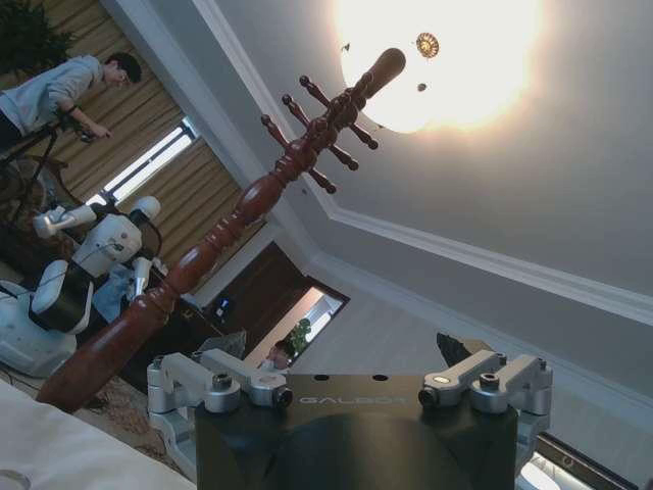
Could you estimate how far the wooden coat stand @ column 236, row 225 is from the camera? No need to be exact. It's roughly 96 cm from the lens.
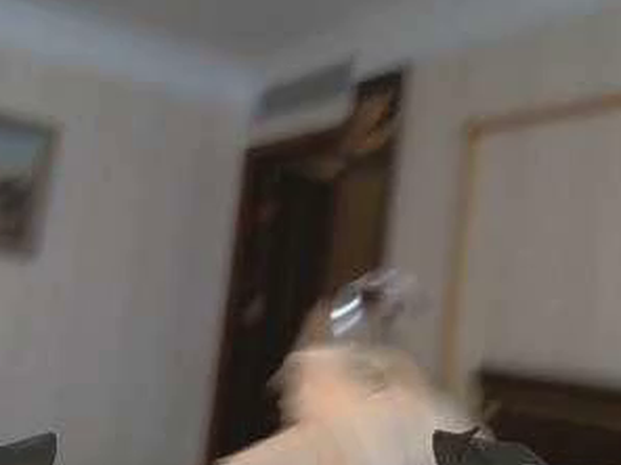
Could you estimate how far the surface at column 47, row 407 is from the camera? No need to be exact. It's roughly 350 cm from the lens.
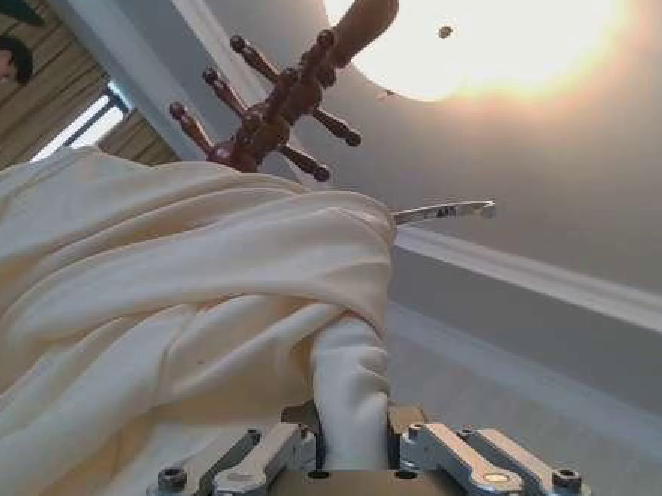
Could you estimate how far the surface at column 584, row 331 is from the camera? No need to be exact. It's roughly 300 cm from the lens.
